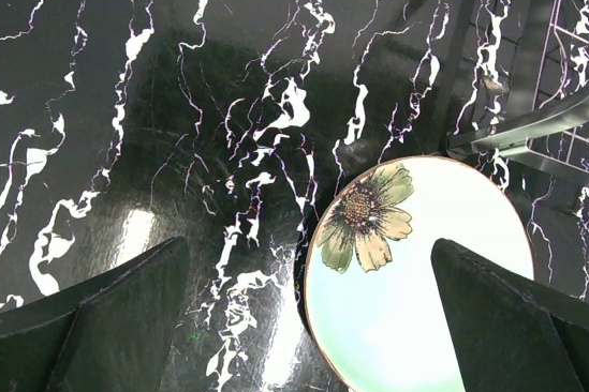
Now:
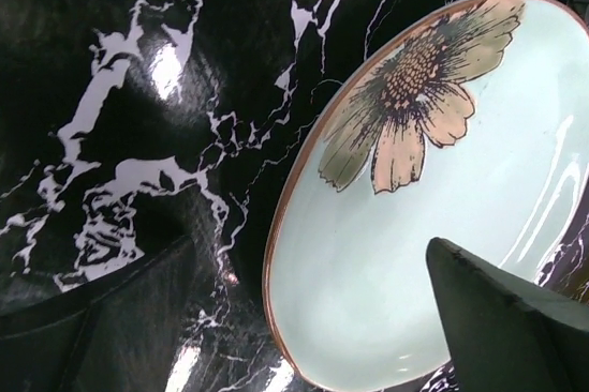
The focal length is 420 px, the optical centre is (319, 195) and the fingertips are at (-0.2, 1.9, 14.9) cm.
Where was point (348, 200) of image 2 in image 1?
[349, 278]
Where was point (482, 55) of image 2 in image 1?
[398, 189]
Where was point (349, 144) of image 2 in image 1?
[337, 247]
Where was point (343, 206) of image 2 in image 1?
[347, 281]
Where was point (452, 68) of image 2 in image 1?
[383, 200]
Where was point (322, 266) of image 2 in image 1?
[346, 318]
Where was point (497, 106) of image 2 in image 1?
[426, 211]
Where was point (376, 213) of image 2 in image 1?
[370, 284]
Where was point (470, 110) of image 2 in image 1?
[408, 217]
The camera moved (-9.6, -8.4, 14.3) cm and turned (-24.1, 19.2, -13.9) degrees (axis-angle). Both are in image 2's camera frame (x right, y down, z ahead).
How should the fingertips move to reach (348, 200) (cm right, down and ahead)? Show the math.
Same point in image 1: (349, 278)
Lens distortion: small
With the camera's turn undone = (349, 278) rotated by (24.1, -19.2, 13.9) degrees = (205, 85)
Disparity in x = 205 - 348 = -143 px
Pixels from centre = 205 - 319 = -114 px
Depth = (focal length * move right - pixels from centre * move ahead) / disparity = (420 * (-9.6) - (-114) * 14.3) / (-143) = (-4032 - (-1630.2)) / (-143) = -2401.8 / (-143) = 16.8 cm
Right of the camera = (x - centre x) * depth / focal length = (348 - 319) * 16.8 / 420 = 1.2 cm
Down from the camera = (y - centre y) * depth / focal length = (200 - 195) * 16.8 / 420 = 0.2 cm
From the fingertips = (right, down, depth) - fingertips = (1.2, 0.2, 16.8) - (-0.2, 1.9, 14.9) = (1.4, -1.7, 1.9) cm
Between the fingers? no
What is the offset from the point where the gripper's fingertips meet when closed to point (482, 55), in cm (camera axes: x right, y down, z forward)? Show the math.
Same point in image 1: (398, 189)
Lens distortion: small
With the camera's turn undone = (398, 189) rotated by (24.1, -19.2, 13.9) degrees = (278, 5)
Disparity in x = 278 - 482 = -204 px
Pixels from centre = 278 - 319 = -41 px
Depth = (focal length * move right - pixels from centre * move ahead) / disparity = (420 * (-9.6) - (-41) * 14.3) / (-204) = (-4032 - (-586.3)) / (-204) = -3445.7 / (-204) = 16.9 cm
Right of the camera = (x - centre x) * depth / focal length = (482 - 319) * 16.9 / 420 = 6.6 cm
Down from the camera = (y - centre y) * depth / focal length = (55 - 195) * 16.9 / 420 = -5.6 cm
From the fingertips = (right, down, depth) - fingertips = (6.6, -5.6, 16.9) - (-0.2, 1.9, 14.9) = (6.8, -7.5, 2.0) cm
Between the fingers? no
